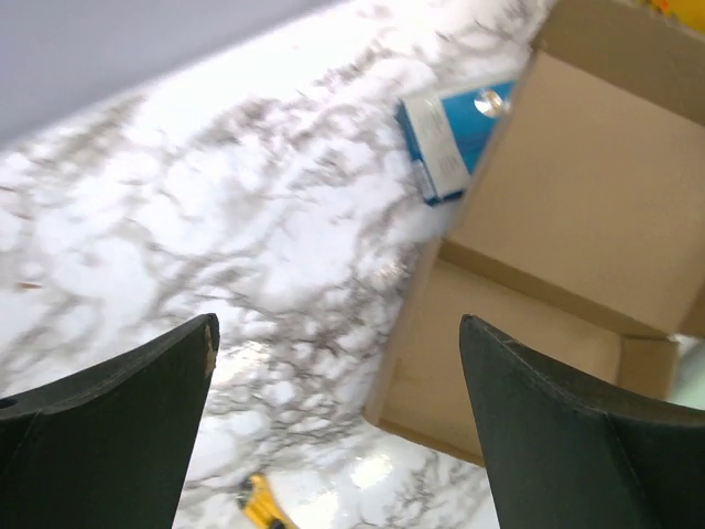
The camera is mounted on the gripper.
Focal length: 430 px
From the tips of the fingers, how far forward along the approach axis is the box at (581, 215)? 21.4 cm
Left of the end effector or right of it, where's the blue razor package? right
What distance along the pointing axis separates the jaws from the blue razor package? 33.1 cm
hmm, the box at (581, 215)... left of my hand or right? right
